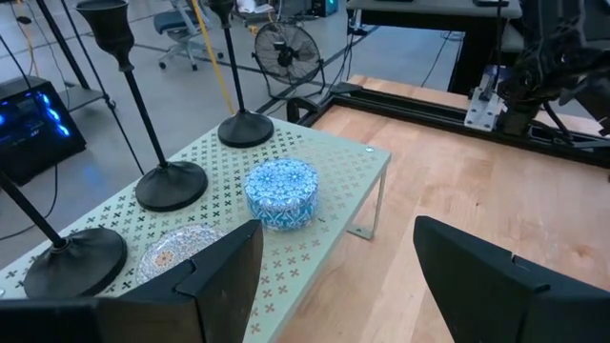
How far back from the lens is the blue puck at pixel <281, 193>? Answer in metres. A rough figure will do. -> About 0.25 m
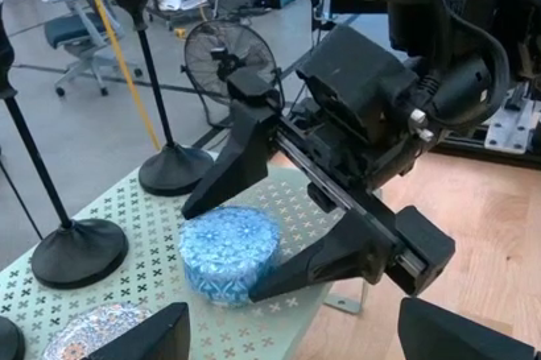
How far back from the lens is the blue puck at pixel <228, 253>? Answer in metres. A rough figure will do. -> About 0.24 m
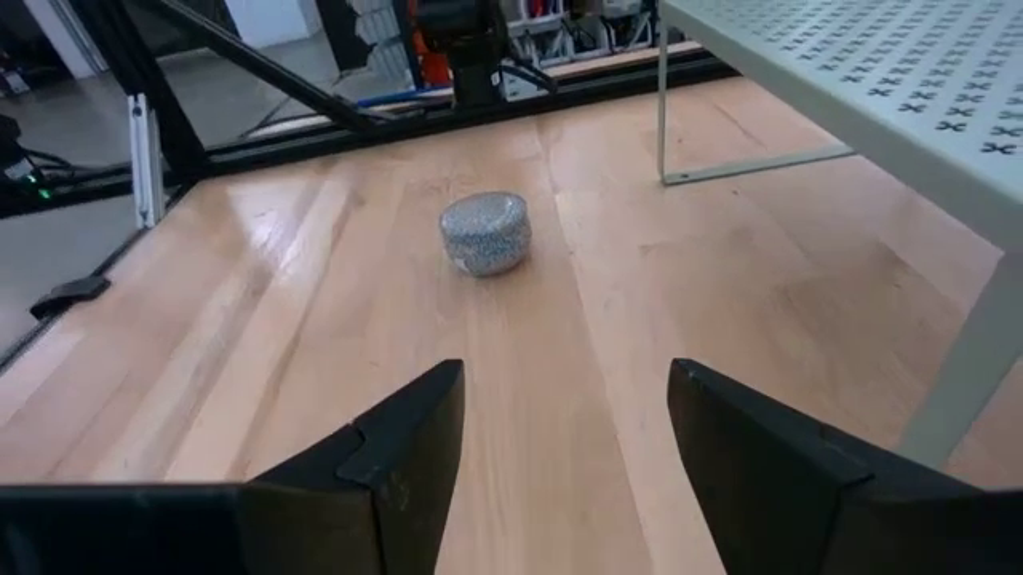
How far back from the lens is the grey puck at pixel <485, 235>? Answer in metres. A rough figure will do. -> About 0.33 m
